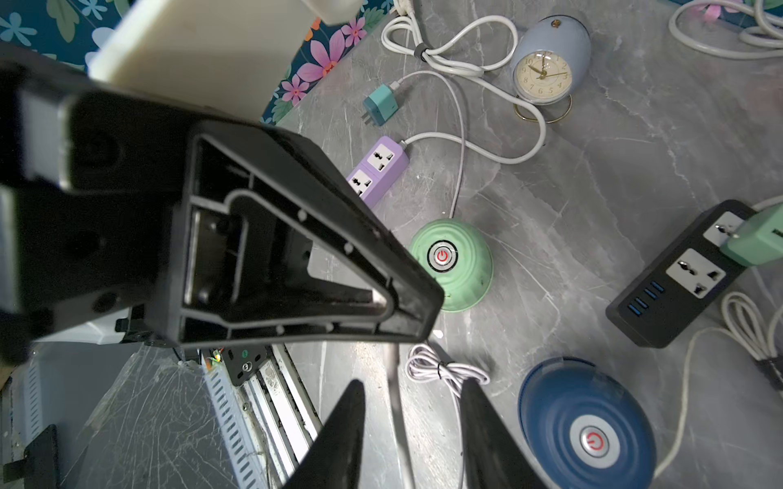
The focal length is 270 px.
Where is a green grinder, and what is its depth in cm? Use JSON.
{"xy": [450, 248], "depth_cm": 26.0}
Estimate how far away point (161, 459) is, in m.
0.416
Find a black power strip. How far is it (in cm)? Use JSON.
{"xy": [691, 272], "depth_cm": 26.6}
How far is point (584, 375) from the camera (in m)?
0.208
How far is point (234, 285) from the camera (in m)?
0.085
